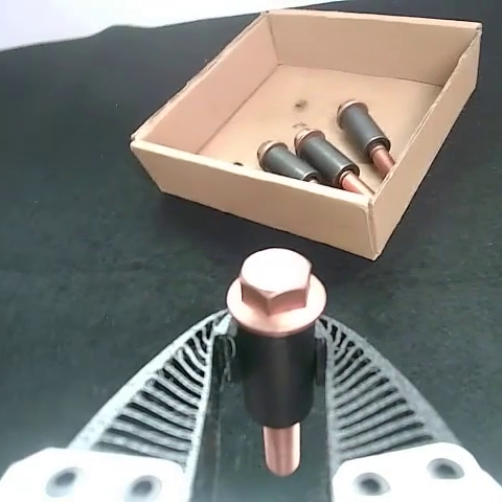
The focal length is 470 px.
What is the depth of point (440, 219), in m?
0.244
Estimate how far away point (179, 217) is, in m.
0.290
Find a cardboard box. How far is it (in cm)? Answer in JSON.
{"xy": [281, 78], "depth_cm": 34.9}
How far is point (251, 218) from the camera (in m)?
0.263
